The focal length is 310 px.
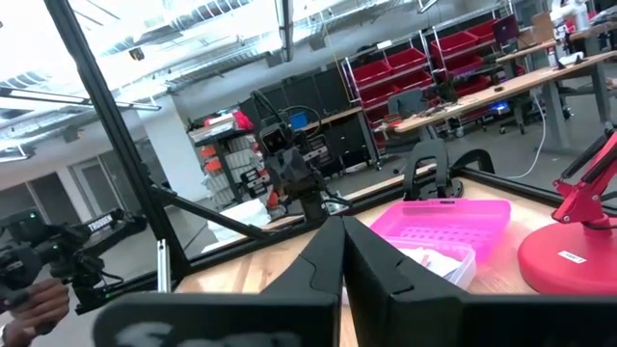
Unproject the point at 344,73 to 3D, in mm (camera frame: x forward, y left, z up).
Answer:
(4410, -489, 1436)

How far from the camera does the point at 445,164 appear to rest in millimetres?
624

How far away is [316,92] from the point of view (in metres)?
4.431

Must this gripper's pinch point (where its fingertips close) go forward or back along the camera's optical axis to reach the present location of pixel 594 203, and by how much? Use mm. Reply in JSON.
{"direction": "forward", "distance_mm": 222}

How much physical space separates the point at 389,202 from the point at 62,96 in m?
4.849

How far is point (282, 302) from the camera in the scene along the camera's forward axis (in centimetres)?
3.5

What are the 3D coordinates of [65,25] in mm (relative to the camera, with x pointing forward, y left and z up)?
(640, 508, 310)

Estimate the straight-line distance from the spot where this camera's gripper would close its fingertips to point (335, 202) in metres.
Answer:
0.679

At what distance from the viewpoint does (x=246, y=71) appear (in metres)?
4.929

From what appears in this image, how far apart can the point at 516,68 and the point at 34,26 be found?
16.945 feet

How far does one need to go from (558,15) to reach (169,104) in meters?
4.980

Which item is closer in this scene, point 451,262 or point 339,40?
point 451,262

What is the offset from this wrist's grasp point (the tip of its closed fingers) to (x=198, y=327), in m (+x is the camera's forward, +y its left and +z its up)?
(-0.073, 0.023, 0.001)

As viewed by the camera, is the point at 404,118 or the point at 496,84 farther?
the point at 496,84

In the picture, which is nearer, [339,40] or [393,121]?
[393,121]

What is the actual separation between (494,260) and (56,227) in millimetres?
883

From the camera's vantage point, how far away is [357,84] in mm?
4326

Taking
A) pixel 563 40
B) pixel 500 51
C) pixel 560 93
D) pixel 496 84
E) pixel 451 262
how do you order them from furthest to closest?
1. pixel 500 51
2. pixel 496 84
3. pixel 560 93
4. pixel 563 40
5. pixel 451 262

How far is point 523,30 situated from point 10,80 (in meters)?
5.915

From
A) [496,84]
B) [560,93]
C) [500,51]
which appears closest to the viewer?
[560,93]

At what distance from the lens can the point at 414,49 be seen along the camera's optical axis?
432.7cm

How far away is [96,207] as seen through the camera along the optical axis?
4.798 meters

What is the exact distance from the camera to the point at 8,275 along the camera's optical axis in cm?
54.0

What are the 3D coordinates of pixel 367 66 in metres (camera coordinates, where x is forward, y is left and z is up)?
(4.352, -0.806, 1.513)

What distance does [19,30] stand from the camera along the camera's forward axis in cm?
301.4

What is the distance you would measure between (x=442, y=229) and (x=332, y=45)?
486.1cm

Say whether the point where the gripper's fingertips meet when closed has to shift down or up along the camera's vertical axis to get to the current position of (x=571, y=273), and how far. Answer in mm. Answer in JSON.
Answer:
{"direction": "down", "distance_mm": 79}
